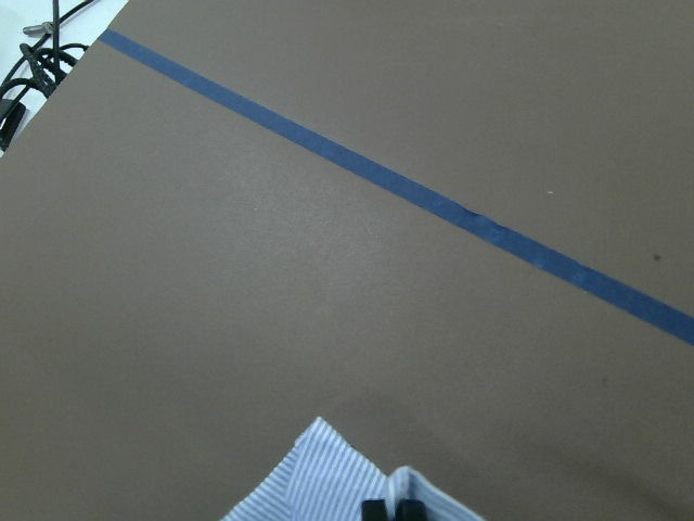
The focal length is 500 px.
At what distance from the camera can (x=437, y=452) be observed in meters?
0.197

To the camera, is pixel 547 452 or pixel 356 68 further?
pixel 356 68

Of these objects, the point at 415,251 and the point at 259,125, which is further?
the point at 259,125

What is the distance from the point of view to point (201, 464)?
0.219m

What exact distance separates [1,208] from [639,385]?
34.5 centimetres

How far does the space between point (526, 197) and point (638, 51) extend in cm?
9.0

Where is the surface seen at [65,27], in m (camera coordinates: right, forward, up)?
(-0.272, 0.481, 0.223)

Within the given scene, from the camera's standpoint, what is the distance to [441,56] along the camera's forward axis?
260mm

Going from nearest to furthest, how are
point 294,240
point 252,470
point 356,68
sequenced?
1. point 252,470
2. point 294,240
3. point 356,68

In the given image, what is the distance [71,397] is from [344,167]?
0.176m

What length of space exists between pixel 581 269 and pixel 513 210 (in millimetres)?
38

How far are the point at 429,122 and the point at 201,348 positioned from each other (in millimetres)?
156

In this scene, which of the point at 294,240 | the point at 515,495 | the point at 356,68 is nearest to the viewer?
the point at 515,495

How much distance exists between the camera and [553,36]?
248 mm

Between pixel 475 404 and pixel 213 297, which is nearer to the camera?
pixel 475 404

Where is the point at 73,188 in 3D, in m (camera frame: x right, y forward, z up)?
(-0.160, 0.290, 0.041)

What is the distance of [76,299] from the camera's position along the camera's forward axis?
0.264 m

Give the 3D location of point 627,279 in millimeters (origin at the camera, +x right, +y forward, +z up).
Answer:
(113, 203, -8)

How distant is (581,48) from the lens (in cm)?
24.2

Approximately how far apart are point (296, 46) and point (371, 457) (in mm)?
222

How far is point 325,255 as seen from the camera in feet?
0.781

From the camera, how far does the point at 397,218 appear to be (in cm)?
23.6

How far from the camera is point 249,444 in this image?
0.216m
